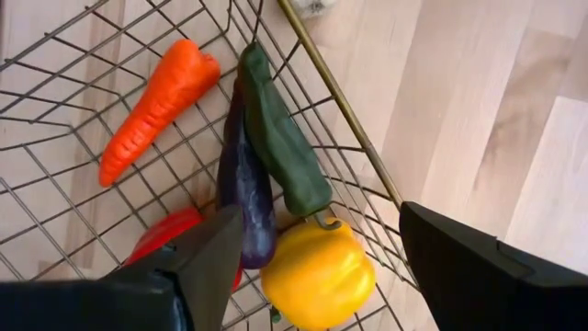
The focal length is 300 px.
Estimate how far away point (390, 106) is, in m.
0.262
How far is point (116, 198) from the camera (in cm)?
26.8
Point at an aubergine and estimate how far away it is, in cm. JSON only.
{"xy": [245, 199], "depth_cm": 20.4}
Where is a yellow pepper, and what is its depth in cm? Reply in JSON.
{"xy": [316, 275], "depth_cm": 20.5}
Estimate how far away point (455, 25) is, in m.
0.252
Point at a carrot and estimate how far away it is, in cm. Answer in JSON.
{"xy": [151, 97], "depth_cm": 22.0}
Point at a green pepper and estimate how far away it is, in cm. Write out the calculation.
Position in the image: (279, 146)
Edge pixels: (243, 69), (315, 212)
Apparent span = √((315 − 243)² + (212 − 69)²) = 160 px
True span ≈ 11.0 cm
Depth = focal length × true span / apparent span = 300 × 11.0 / 160 = 20.6 cm
